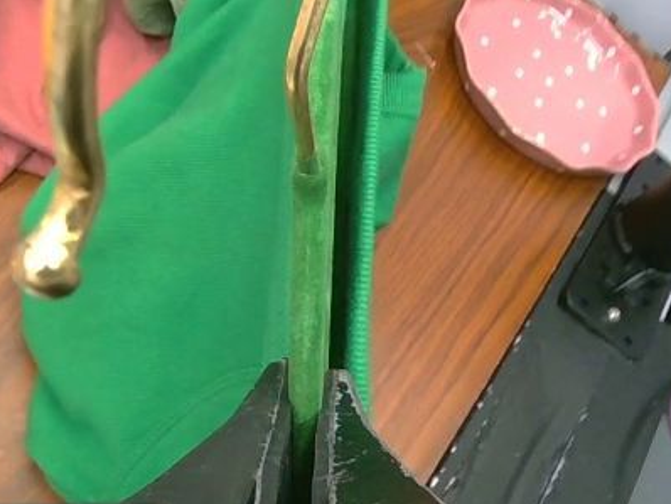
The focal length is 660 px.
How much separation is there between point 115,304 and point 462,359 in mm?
219

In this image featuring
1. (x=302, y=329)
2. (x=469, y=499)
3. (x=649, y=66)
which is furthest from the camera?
(x=649, y=66)

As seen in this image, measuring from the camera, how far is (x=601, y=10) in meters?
0.677

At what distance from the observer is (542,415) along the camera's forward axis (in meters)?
0.402

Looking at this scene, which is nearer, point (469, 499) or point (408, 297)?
point (469, 499)

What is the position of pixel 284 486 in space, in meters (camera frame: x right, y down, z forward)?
(-0.006, 0.029, 0.082)

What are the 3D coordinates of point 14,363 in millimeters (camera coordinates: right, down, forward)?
(-153, 53, 312)

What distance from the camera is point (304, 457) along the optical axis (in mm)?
92

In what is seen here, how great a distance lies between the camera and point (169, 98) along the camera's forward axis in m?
0.336

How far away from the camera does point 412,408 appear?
376 mm

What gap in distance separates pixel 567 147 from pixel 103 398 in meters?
0.397

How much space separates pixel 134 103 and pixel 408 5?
286 mm

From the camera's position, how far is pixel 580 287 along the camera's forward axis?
45.4 centimetres

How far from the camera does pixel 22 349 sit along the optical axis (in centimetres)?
31.6

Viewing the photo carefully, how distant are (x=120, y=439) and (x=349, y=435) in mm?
193

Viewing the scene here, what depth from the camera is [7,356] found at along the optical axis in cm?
31.2

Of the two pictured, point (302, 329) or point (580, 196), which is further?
point (580, 196)

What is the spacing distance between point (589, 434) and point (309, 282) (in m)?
0.353

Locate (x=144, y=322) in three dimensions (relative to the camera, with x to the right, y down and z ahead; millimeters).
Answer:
(-78, 29, 268)

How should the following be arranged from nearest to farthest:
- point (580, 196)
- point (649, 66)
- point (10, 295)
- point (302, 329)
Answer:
point (302, 329)
point (10, 295)
point (580, 196)
point (649, 66)

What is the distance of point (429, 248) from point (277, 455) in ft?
1.146

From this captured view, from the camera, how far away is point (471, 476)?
368 mm

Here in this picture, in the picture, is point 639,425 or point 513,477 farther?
point 639,425
